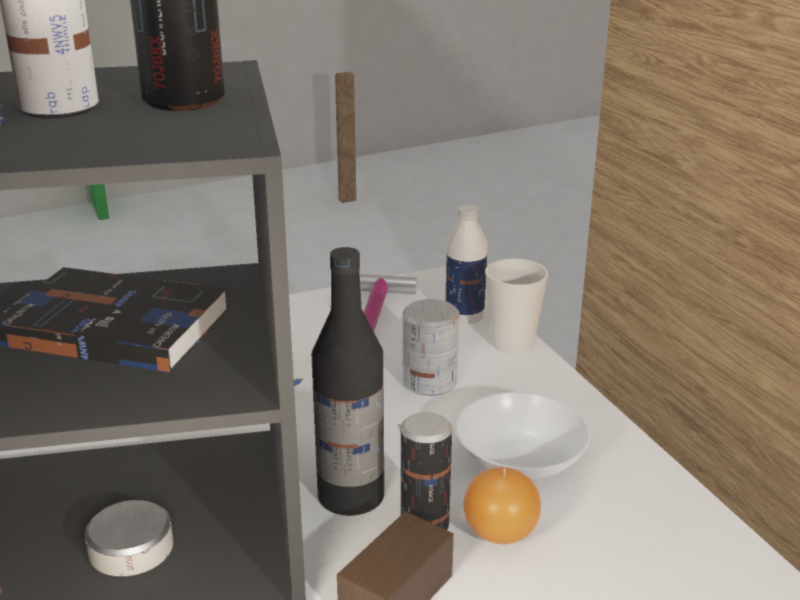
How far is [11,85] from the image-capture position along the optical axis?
0.934 metres

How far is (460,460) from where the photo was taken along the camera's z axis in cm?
119.3

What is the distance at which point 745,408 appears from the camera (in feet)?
4.815

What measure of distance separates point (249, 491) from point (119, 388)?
281 millimetres

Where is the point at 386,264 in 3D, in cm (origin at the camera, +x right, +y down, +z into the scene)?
(-4.2, -11.1, 312.3)

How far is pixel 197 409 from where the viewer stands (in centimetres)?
85.8

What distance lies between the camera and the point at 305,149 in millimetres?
3907

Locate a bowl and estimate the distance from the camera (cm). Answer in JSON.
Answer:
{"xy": [523, 433], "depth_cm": 123.2}

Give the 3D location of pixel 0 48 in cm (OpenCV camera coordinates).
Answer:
(-129.3, -81.4, 323.2)

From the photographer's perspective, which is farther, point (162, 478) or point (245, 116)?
point (162, 478)

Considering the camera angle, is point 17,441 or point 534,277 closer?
point 17,441

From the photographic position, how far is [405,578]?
3.069 ft

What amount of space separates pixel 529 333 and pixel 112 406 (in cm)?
69.5

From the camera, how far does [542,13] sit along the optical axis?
164.49 inches

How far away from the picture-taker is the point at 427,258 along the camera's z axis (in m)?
3.163

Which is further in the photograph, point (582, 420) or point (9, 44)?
point (582, 420)

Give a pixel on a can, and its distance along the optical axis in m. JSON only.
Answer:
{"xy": [430, 347], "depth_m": 1.281}

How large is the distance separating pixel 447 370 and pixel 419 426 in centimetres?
29.0

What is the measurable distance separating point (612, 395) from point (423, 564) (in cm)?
92.8
